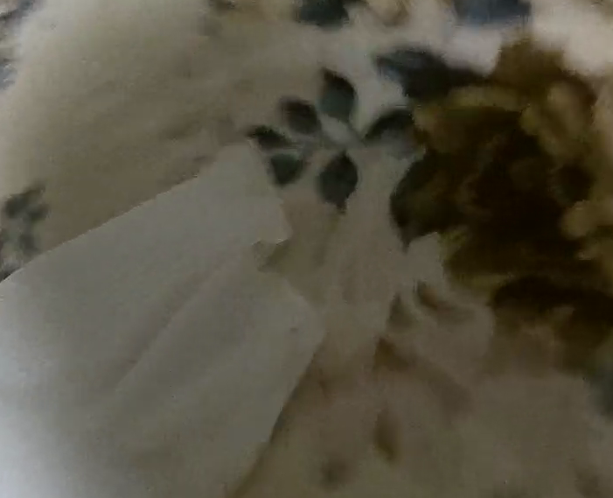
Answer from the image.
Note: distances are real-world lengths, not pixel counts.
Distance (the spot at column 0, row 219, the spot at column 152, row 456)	16 cm
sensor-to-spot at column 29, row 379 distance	22 cm
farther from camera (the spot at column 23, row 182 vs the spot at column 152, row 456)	The spot at column 23, row 182
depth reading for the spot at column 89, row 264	23 cm
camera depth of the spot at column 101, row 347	21 cm
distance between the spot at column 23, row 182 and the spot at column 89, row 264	8 cm
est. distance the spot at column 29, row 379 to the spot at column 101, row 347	5 cm
